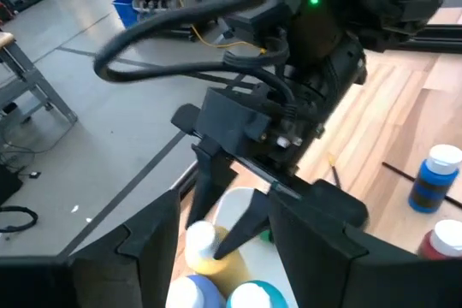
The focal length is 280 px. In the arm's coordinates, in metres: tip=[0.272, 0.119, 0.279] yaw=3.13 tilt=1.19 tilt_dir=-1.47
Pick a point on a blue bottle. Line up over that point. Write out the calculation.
Blue bottle: pixel (439, 171)
Going straight down, the gripper lands: below the picture
Offset right in the picture ≈ 0.209 m
Offset up in the picture ≈ 0.145 m
Picture right, in the arm's axes = (cos(yaw), sin(yaw)) = (cos(3.13), sin(3.13)) = (-1.000, 0.012)
Picture up, in the arm's axes = (-sin(yaw), cos(yaw)) = (-0.012, -1.000)
Move = offset right * picture right + offset up * picture up = 0.209 * (-1.000, 0.012) + 0.145 * (-0.012, -1.000) = (-0.211, -0.142) m
New position = tip + move = (0.272, 0.119) + (-0.211, -0.142) = (0.061, -0.023) m
Distance to move = sqrt((-0.211)^2 + (-0.142)^2) = 0.254 m
Lined up before the move (within 0.02 m)? 0.254 >= 0.02, so no
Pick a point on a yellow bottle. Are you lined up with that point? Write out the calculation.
Yellow bottle: pixel (226, 270)
Going straight down, the gripper lands: below the picture
Offset right in the picture ≈ -0.031 m
Offset up in the picture ≈ 0.049 m
Picture right, in the arm's axes = (cos(yaw), sin(yaw)) = (cos(3.13), sin(3.13)) = (-1.000, 0.012)
Picture up, in the arm's axes = (-sin(yaw), cos(yaw)) = (-0.012, -1.000)
Move = offset right * picture right + offset up * picture up = -0.031 * (-1.000, 0.012) + 0.049 * (-0.012, -1.000) = (0.030, -0.049) m
New position = tip + move = (0.272, 0.119) + (0.030, -0.049) = (0.302, 0.070) m
Distance to move = sqrt(0.030^2 + (-0.049)^2) = 0.057 m
Lined up (within 0.02 m)? 0.057 >= 0.02, so no
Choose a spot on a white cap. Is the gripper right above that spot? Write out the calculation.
White cap: pixel (447, 155)
Going straight down, the gripper lands: below the picture
Offset right in the picture ≈ 0.216 m
Offset up in the picture ≈ 0.152 m
Picture right, in the arm's axes = (cos(yaw), sin(yaw)) = (cos(3.13), sin(3.13)) = (-1.000, 0.012)
Picture up, in the arm's axes = (-sin(yaw), cos(yaw)) = (-0.012, -1.000)
Move = offset right * picture right + offset up * picture up = 0.216 * (-1.000, 0.012) + 0.152 * (-0.012, -1.000) = (-0.218, -0.149) m
New position = tip + move = (0.272, 0.119) + (-0.218, -0.149) = (0.054, -0.030) m
Distance to move = sqrt((-0.218)^2 + (-0.149)^2) = 0.264 m
Lined up (within 0.02 m)? 0.264 >= 0.02, so no
